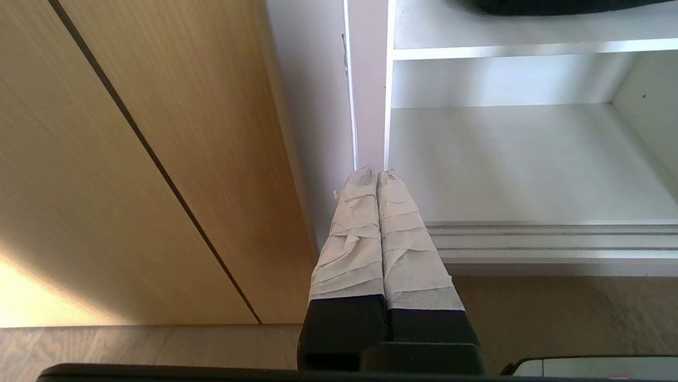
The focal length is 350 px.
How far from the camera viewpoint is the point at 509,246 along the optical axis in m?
0.815

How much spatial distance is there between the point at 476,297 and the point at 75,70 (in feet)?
2.722

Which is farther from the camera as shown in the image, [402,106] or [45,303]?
[402,106]

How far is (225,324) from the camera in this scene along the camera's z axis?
73.9cm

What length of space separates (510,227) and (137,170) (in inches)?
31.60

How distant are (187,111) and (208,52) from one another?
0.069 metres

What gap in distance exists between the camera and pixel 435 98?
44.30 inches

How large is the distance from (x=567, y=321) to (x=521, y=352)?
140 millimetres

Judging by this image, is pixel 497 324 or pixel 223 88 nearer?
pixel 223 88

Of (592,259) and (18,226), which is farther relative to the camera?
(592,259)

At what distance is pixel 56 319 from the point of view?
28.35 inches

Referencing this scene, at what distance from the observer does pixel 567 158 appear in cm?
97.1

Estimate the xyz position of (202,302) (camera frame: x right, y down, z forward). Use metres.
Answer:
(-0.261, 0.202, 0.650)

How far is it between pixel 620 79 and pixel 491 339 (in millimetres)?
910

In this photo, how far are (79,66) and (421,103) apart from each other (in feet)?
3.274

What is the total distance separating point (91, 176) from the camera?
0.403 m

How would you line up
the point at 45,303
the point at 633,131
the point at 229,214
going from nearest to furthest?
the point at 229,214
the point at 45,303
the point at 633,131

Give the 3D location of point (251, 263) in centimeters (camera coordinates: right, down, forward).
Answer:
(-14.1, 10.9, 55.1)

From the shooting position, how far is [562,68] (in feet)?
3.385

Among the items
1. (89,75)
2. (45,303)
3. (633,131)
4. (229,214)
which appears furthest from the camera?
(633,131)

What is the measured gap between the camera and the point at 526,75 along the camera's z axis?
3.456 feet

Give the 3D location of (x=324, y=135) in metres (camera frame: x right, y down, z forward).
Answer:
(-0.023, -0.090, 0.511)

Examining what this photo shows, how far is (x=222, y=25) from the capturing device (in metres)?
0.278
